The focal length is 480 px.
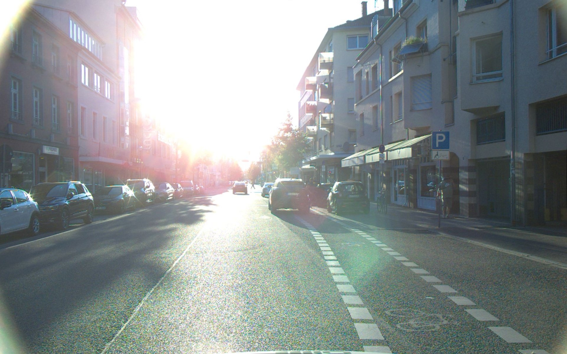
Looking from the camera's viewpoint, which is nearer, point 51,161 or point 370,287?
point 370,287

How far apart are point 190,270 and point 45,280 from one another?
91.2 inches

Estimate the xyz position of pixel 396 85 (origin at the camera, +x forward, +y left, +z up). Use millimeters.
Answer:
(28681, -6511, 5110)

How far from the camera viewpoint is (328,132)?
174 ft

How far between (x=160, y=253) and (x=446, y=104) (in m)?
15.9

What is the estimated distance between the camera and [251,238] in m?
12.9

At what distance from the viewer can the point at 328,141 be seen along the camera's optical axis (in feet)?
173

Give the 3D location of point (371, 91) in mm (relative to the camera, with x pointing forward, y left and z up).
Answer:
(34491, -6026, 5667)

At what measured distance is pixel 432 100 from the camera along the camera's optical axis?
2355 cm

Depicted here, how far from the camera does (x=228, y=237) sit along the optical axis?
13.2 m

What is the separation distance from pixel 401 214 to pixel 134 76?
3337cm

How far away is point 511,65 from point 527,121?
6.99ft

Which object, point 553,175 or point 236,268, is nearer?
point 236,268

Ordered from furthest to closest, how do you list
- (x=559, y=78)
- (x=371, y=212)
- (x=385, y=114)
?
1. (x=385, y=114)
2. (x=371, y=212)
3. (x=559, y=78)

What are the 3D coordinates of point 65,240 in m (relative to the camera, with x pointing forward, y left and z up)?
(13.44, 6.28, -1.79)

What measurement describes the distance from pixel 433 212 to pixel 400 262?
14255 mm

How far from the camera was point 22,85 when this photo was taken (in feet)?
77.2

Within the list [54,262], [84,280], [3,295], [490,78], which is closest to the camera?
[3,295]

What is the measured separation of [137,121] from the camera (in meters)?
48.0

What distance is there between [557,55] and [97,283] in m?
15.8

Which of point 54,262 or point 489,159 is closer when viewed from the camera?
point 54,262

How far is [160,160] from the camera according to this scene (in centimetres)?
5961

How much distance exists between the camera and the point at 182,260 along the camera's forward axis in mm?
9395
